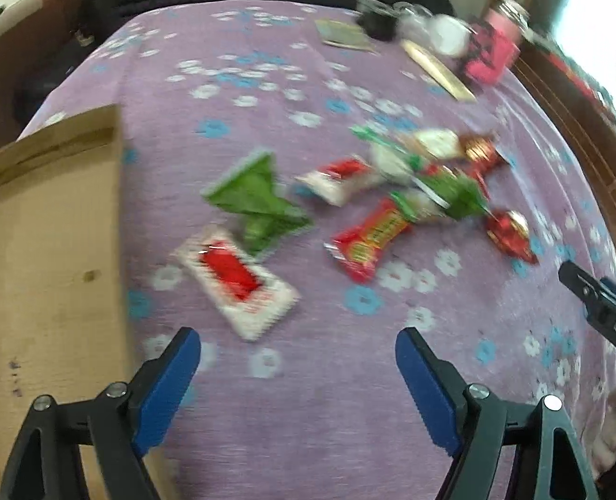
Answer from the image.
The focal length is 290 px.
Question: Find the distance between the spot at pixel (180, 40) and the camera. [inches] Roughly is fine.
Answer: 13 in.

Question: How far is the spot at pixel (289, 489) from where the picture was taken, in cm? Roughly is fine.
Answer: 12 cm.

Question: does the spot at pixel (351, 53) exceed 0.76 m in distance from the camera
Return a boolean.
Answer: False

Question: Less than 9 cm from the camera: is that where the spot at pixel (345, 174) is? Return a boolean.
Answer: False

